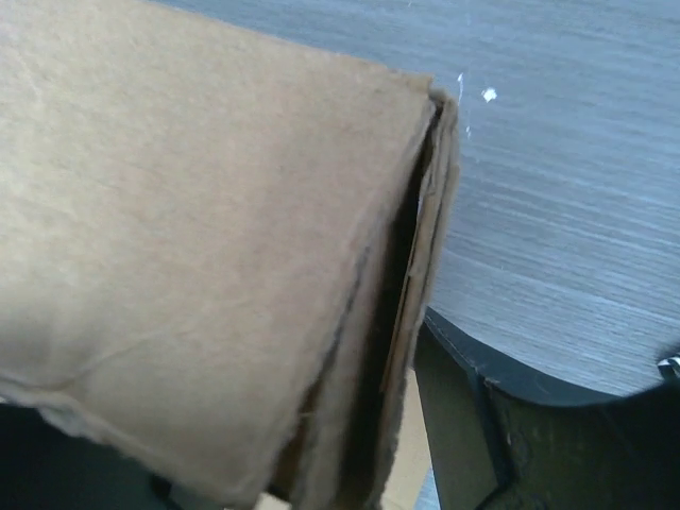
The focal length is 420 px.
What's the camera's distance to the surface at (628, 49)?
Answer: about 0.23 m
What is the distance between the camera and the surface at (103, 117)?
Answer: about 0.09 m
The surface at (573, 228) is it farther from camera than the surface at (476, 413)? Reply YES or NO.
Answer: YES
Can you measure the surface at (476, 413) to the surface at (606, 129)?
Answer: about 0.22 m
